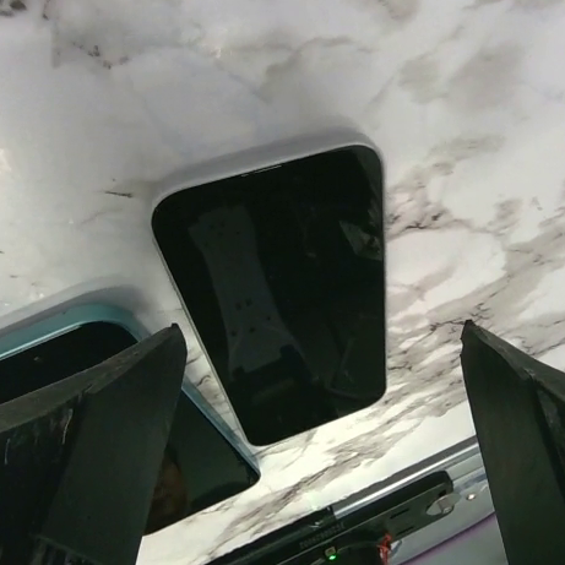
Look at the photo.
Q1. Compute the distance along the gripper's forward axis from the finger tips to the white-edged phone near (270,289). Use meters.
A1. Around 0.023 m.

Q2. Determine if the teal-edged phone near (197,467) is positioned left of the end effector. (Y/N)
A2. Y.

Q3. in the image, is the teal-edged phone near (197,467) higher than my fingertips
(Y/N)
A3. N.

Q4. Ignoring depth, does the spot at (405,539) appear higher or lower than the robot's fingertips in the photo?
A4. Lower.

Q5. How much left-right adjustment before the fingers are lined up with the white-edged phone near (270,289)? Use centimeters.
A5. 1.9 cm left.

